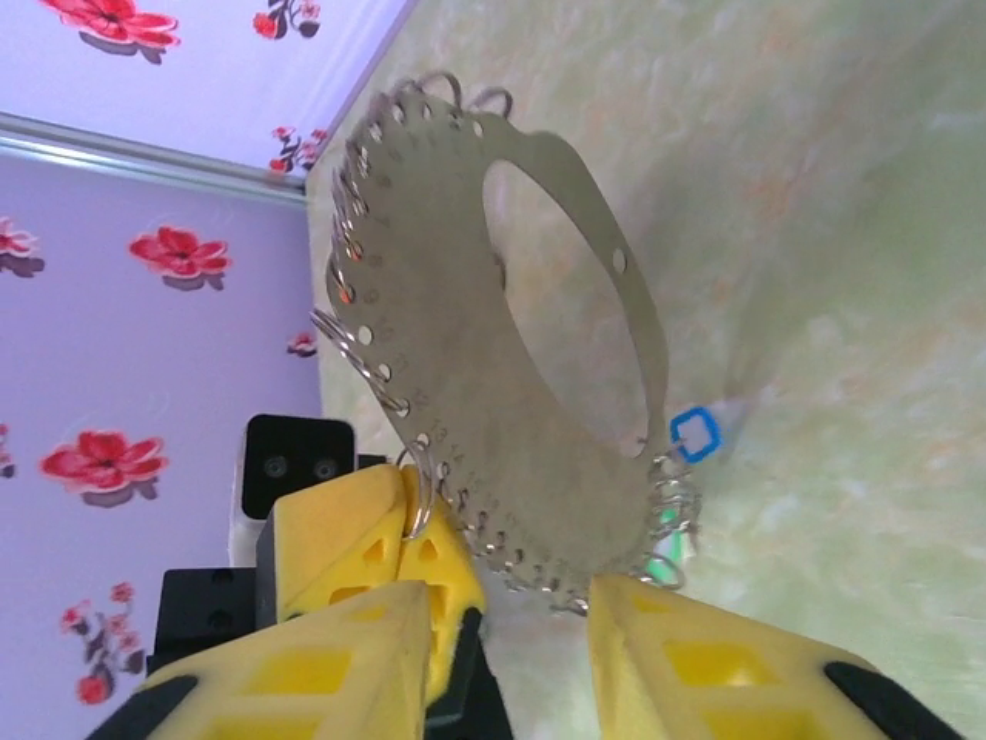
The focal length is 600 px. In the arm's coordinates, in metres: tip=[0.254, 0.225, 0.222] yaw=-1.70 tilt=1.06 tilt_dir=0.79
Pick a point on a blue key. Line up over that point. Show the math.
Blue key: at (690, 430)
Going straight down, the gripper lands at: (985, 503)
Error right in the image ~ -0.121 m
Error up in the image ~ 0.029 m
Image right, in the arm's axes = (cos(yaw), sin(yaw)) = (cos(-1.70), sin(-1.70)) = (-0.129, -0.992)
Image up, in the arm's axes = (-sin(yaw), cos(yaw)) = (0.992, -0.129)
Move = error right * image right + error up * image up = -0.121 * (-0.129, -0.992) + 0.029 * (0.992, -0.129) = (0.044, 0.116) m
Goal = tip + move = (0.254, 0.225) + (0.044, 0.116) = (0.298, 0.341) m
Length of the move = sqrt(0.044**2 + 0.116**2) = 0.124 m
Lined up before the move (within 0.02 m)? 0.124 >= 0.02, so no
